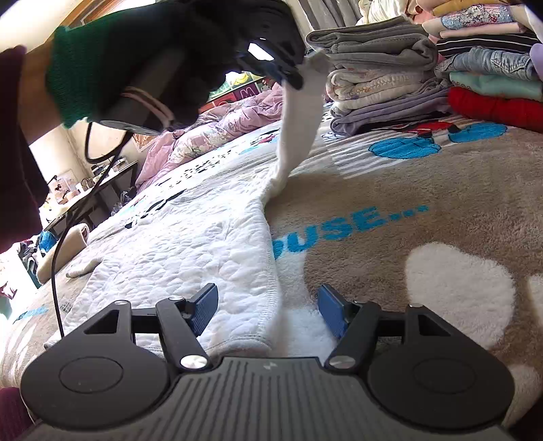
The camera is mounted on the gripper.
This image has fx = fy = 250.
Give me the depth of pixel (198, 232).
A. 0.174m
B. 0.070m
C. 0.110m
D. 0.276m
D
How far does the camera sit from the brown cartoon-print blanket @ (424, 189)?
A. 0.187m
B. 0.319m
A
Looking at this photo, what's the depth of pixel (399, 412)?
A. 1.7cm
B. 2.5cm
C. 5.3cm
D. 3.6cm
D
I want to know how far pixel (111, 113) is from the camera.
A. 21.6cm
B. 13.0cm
B
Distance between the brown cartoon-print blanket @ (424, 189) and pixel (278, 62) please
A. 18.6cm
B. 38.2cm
A
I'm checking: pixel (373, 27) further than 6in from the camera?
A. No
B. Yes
B
